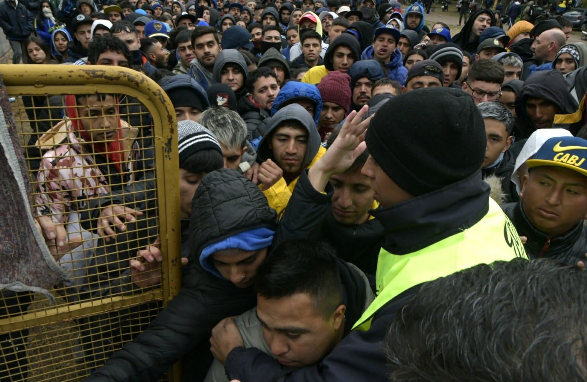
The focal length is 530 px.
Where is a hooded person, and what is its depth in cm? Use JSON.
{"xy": [284, 158], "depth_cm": 202.7}
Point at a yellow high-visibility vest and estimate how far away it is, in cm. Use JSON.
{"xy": [444, 259], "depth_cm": 103.9}
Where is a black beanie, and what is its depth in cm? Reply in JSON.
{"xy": [427, 139], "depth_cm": 108.4}
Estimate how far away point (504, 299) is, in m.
0.78
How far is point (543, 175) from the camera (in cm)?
154.3
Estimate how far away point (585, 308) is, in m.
0.74
